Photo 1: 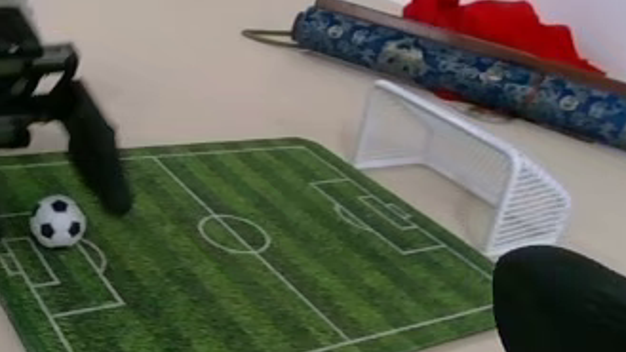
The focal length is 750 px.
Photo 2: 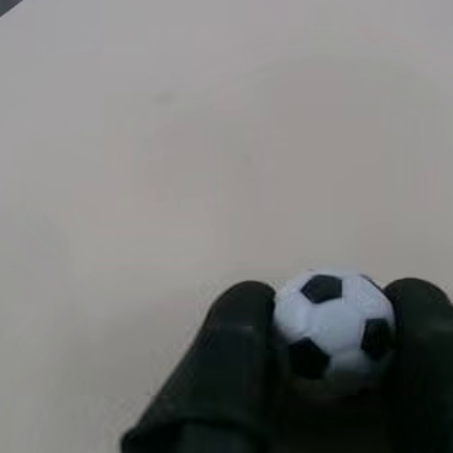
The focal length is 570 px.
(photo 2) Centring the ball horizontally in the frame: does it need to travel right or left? left
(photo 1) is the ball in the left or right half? left
